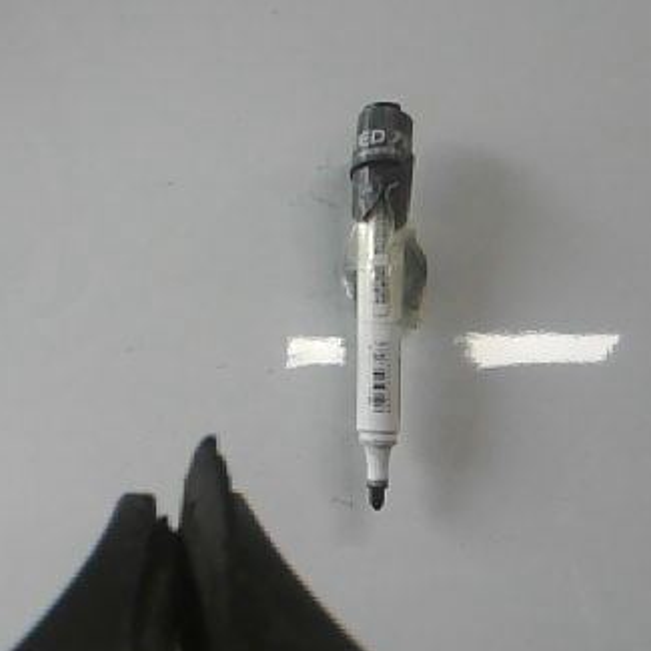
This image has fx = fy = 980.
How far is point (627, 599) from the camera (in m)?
0.339
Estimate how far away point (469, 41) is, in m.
0.363
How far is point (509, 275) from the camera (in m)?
0.353
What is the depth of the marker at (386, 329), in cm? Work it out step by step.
Physical size ~ 12.9 cm
Endpoints: (386, 103), (386, 493)
Size in pixels = 493 - 103 = 390 px
Depth = focal length * physical size / size in pixels = 980 * 12.9 / 390 = 32.4 cm
